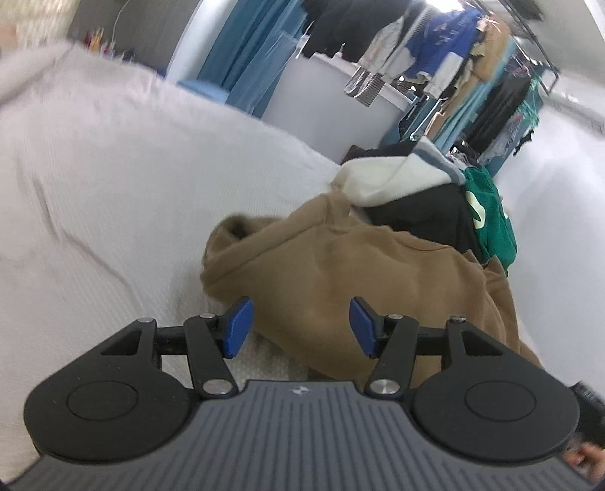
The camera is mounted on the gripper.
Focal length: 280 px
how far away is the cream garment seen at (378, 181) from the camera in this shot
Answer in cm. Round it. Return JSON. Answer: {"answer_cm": 58}
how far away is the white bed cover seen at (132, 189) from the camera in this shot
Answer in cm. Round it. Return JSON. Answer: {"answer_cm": 32}
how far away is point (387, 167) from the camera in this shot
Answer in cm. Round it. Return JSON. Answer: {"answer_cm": 58}
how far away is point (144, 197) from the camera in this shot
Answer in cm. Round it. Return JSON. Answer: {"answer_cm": 32}
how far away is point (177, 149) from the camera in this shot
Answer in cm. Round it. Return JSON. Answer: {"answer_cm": 46}
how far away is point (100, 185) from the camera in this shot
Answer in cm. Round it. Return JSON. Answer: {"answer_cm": 29}
